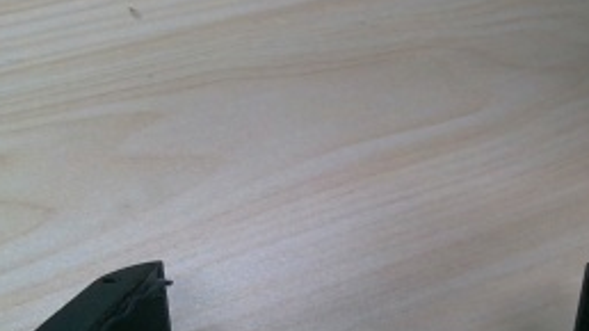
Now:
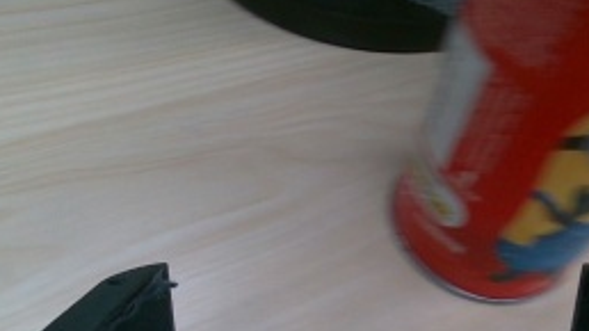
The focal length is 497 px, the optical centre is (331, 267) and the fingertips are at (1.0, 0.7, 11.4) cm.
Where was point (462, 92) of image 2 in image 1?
out of view
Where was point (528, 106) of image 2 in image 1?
out of view
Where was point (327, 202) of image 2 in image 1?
[554, 119]
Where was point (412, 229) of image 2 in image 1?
out of view
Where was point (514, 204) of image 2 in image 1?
out of view
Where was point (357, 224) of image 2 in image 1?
out of view
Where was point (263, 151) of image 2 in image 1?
[464, 54]
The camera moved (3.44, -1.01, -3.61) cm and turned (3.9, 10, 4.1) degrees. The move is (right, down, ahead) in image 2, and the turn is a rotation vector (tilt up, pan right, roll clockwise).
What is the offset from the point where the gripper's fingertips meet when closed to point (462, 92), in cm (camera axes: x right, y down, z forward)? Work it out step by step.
Same point in image 1: out of view, so can't triangulate
Depth by eye ≈ 12.3 cm
Right of the camera = (x - centre x) × depth / focal length = (462 - 331) × 12.3 / 497 = 3.2 cm
Down from the camera = (y - centre y) × depth / focal length = (92 - 267) × 12.3 / 497 = -4.3 cm
From the fingertips = (right, down, depth) - fingertips = (3.2, -4.3, 12.3) - (1.0, 0.7, 11.4) = (2.2, -5.0, 0.9) cm
Would the fingertips close on that exact spot? no
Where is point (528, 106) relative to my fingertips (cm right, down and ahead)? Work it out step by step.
Same point in image 1: out of view, so can't triangulate
Depth by eye ≈ 11.1 cm
Right of the camera = (x - centre x) × depth / focal length = (528 - 331) × 11.1 / 497 = 4.4 cm
Down from the camera = (y - centre y) × depth / focal length = (106 - 267) × 11.1 / 497 = -3.6 cm
From the fingertips = (right, down, depth) - fingertips = (4.4, -3.6, 11.1) - (1.0, 0.7, 11.4) = (3.4, -4.3, -0.3) cm
Would the fingertips close on that exact spot? no
